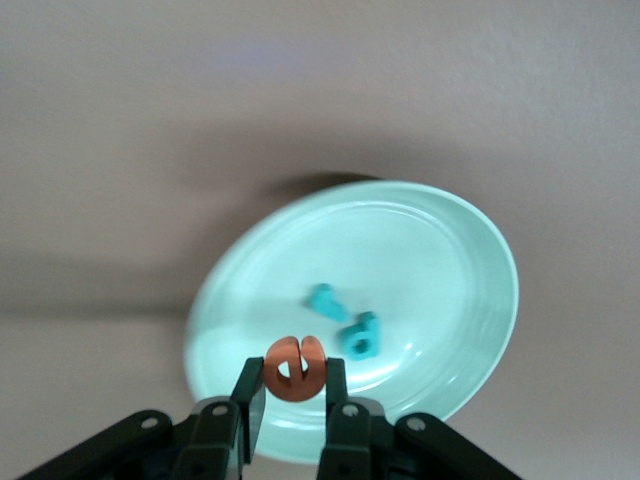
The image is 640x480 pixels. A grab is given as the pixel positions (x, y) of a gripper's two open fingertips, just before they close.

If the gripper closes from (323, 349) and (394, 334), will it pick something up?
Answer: Yes

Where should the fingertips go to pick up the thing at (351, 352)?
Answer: [[325, 351], [395, 326]]

